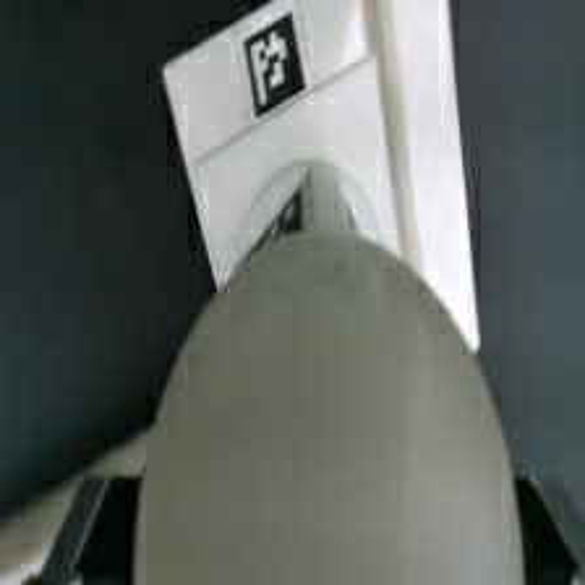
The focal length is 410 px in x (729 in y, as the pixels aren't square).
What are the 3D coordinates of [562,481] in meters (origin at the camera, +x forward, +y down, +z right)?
(0.238, 0.063, 0.153)

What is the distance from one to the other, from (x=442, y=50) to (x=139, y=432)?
0.167m

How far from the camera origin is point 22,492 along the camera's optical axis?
0.206 meters

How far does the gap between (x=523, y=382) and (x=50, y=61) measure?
24.1cm

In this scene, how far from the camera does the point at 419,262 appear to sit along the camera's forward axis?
0.563 ft

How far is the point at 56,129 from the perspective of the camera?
174mm

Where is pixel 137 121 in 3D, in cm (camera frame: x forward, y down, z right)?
(17.6, -4.0, -6.8)

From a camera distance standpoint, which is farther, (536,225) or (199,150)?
(536,225)

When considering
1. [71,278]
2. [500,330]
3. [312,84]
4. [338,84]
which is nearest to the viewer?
[338,84]

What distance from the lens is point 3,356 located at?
0.627ft

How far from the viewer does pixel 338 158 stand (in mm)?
125

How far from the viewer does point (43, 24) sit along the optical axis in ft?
0.543

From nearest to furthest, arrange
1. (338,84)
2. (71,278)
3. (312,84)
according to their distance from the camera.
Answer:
(338,84)
(312,84)
(71,278)

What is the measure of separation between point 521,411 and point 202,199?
188 millimetres

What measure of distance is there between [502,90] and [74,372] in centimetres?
21.2

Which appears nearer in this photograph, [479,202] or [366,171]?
[366,171]

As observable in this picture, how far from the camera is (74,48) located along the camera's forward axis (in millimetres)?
168

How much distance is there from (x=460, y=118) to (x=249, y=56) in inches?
3.85

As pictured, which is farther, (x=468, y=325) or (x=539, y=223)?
(x=539, y=223)

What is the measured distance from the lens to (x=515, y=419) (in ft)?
0.739

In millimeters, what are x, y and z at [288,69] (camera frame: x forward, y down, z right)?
(161, -48, -3)

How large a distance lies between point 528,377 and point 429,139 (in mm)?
111

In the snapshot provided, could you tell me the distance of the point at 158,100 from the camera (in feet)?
0.575
